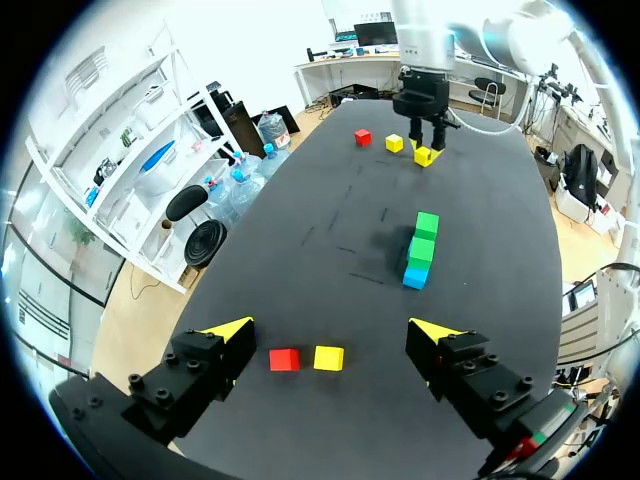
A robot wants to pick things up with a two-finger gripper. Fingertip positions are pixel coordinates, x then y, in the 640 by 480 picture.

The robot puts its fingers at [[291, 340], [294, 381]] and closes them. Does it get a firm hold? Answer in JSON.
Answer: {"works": true}

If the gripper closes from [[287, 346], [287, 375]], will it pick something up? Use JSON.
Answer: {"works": true}

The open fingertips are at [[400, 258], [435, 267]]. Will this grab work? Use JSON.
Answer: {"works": true}

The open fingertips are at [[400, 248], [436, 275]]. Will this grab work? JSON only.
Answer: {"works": true}

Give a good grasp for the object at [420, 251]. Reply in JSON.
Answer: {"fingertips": [[399, 261], [436, 269]]}

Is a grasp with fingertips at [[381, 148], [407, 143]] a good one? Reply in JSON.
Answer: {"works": true}

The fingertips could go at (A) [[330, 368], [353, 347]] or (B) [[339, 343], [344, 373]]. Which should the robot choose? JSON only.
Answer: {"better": "B", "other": "finger_hits_object"}

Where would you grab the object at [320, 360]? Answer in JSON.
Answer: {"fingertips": [[312, 357], [351, 359]]}

